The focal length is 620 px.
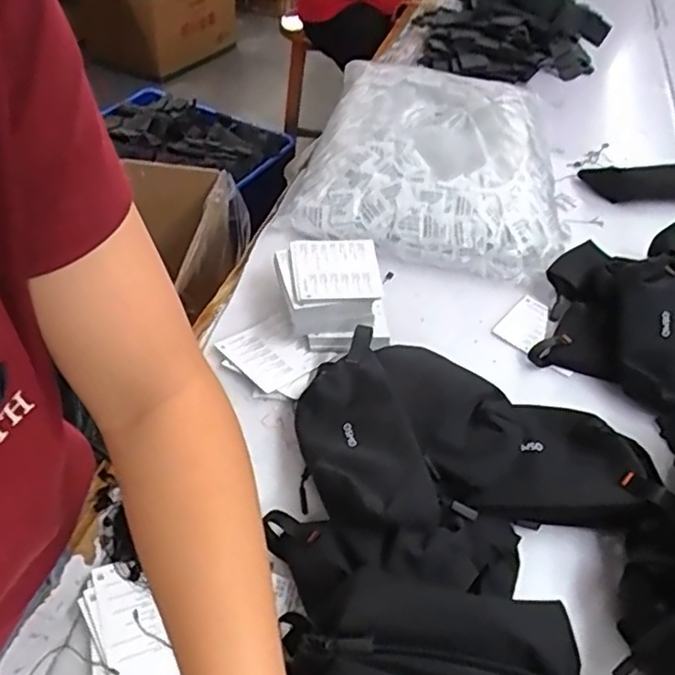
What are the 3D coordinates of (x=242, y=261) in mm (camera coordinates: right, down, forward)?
(-118, -95, 775)

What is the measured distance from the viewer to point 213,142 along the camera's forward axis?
1878 mm

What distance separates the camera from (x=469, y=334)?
0.74 m

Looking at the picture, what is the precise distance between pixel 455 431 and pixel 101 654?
330mm

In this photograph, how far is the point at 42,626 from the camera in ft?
1.56

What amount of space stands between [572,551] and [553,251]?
1.320ft

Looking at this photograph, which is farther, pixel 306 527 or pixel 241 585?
pixel 306 527

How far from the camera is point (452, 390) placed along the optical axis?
0.59 metres

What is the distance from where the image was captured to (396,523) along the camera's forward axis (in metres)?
0.49

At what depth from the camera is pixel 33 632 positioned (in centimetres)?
47.2

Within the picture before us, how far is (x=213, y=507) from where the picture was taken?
31.5 cm

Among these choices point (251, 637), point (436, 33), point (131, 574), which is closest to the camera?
point (251, 637)

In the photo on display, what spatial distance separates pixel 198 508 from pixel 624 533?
41.2 cm

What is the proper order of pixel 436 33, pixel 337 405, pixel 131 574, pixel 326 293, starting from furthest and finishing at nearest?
pixel 436 33
pixel 326 293
pixel 337 405
pixel 131 574

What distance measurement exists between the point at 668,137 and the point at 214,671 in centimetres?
128.8

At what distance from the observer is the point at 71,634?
1.537 feet

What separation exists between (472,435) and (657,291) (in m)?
0.32

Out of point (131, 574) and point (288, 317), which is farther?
point (288, 317)

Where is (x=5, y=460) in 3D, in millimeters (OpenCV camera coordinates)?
(-156, 58, 292)

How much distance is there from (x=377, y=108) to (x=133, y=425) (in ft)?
2.40

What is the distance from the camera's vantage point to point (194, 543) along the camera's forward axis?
0.31 meters

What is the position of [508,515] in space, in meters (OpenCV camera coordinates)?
(0.153, 0.159, 0.557)

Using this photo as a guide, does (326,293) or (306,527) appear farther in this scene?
(326,293)
